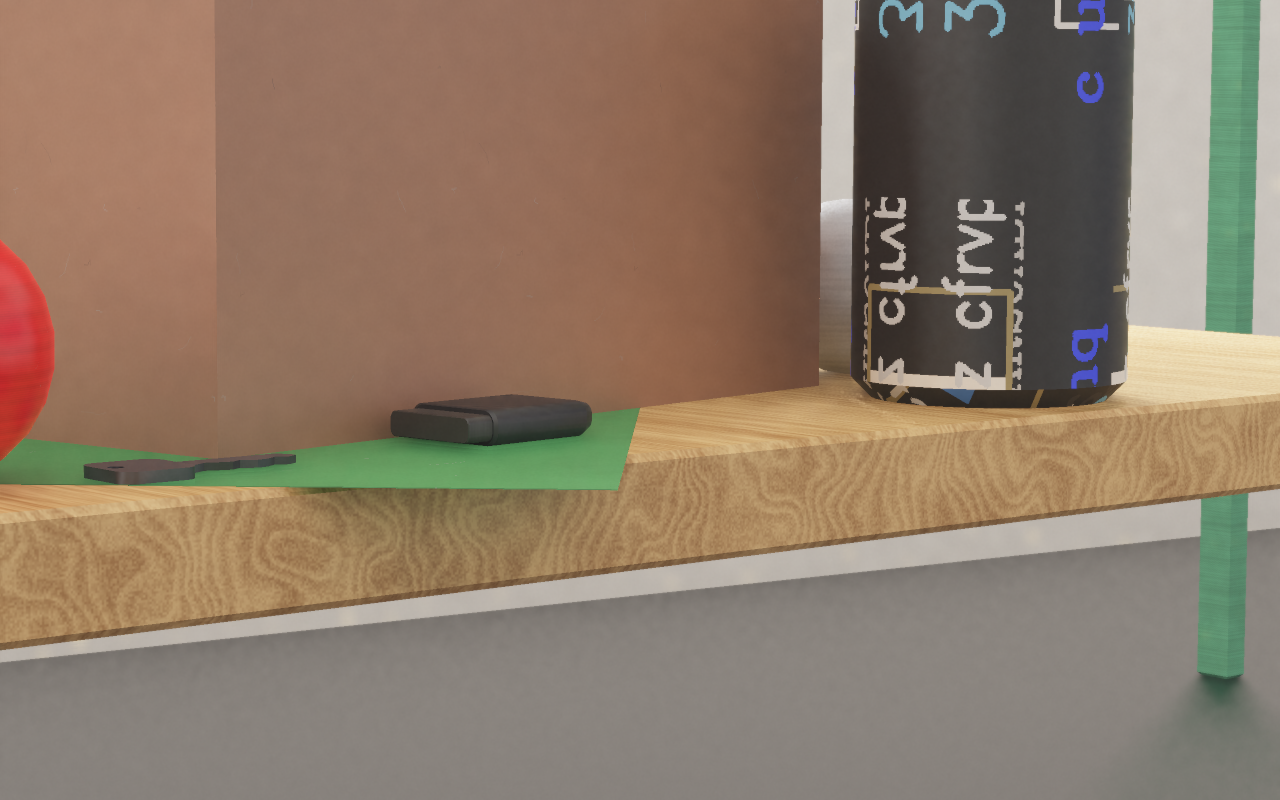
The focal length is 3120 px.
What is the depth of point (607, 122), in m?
0.88
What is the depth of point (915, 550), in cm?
499.0
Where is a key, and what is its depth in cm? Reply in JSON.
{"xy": [174, 469], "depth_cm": 72.5}
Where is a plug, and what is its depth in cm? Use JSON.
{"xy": [493, 420], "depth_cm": 79.8}
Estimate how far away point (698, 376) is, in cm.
92.4
